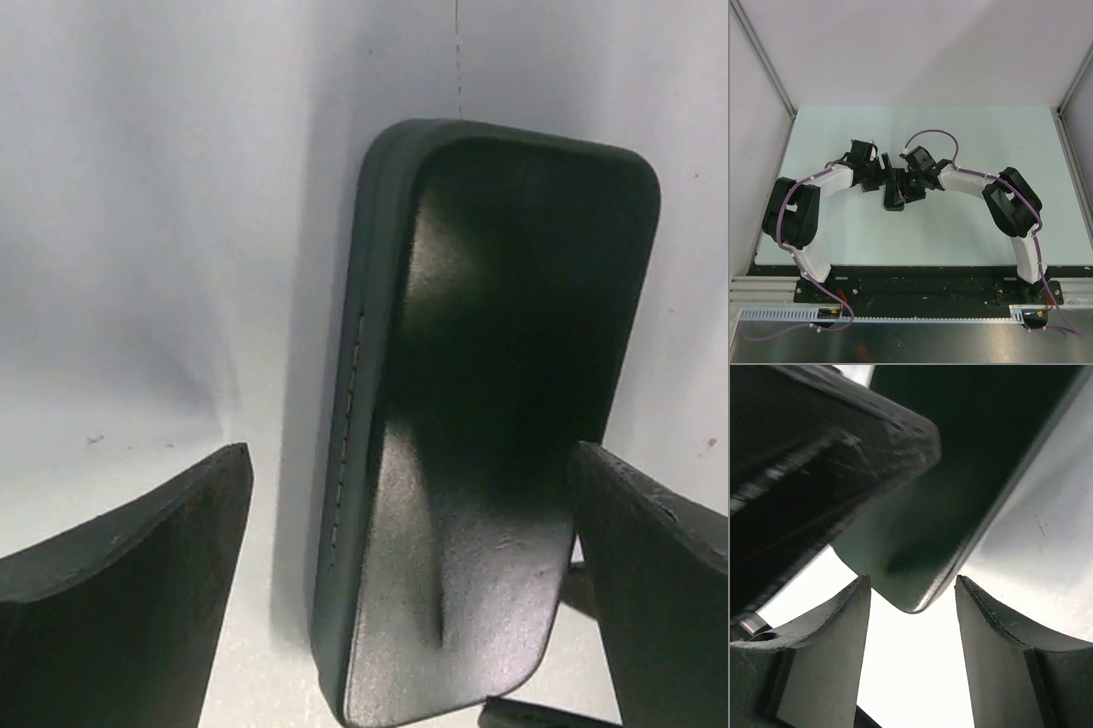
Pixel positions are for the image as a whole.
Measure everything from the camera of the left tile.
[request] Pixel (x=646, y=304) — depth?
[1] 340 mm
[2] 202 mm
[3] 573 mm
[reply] [2]
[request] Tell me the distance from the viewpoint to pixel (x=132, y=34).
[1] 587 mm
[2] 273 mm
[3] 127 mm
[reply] [3]
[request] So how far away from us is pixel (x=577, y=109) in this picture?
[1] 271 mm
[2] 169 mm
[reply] [2]
